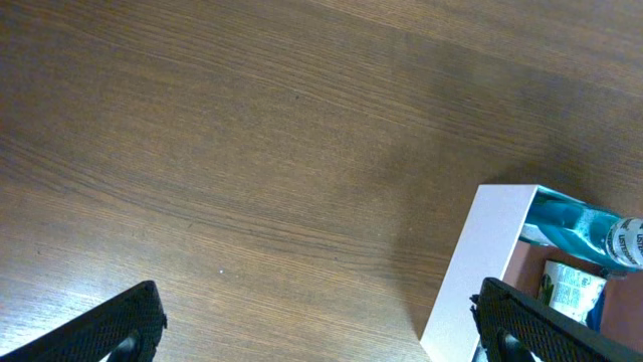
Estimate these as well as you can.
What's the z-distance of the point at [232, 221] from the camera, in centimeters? Looks like 35.4 cm.
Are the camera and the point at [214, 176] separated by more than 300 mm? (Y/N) Y
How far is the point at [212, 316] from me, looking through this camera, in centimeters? Around 35.2 cm.
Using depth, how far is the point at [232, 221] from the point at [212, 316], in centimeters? Somewhere around 10.5 cm.
